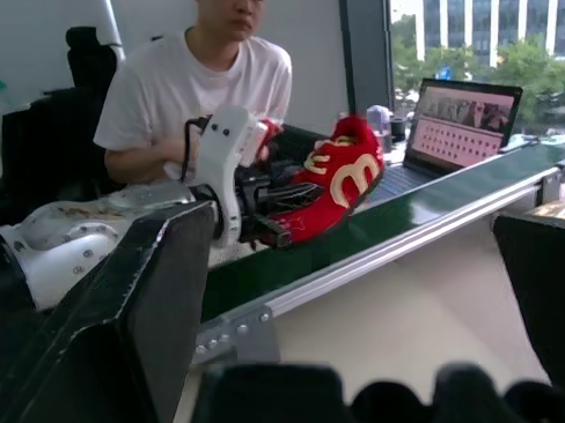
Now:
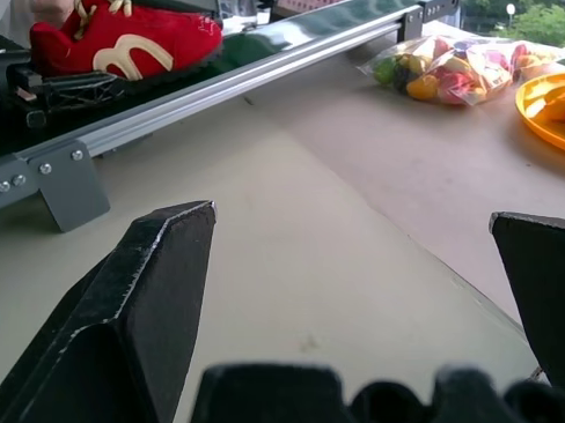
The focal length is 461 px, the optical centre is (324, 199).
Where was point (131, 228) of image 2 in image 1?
on the gripper
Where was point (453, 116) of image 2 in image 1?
out of view
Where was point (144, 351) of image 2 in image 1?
on the gripper
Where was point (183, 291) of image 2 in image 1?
on the gripper
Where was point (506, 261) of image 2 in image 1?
on the gripper
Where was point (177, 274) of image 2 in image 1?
on the gripper
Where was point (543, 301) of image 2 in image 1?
on the gripper
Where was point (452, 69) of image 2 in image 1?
out of view
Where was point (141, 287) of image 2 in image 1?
on the gripper
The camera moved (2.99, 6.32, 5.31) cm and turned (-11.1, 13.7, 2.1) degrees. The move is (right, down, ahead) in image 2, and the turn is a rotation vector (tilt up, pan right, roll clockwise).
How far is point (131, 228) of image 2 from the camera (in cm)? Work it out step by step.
In image 1: it moves with the camera, so can't triangulate
Depth by eye ≈ 7.5 cm
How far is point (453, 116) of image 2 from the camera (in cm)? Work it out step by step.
In image 1: out of view, so can't triangulate
Depth by eye ≈ 45.0 cm
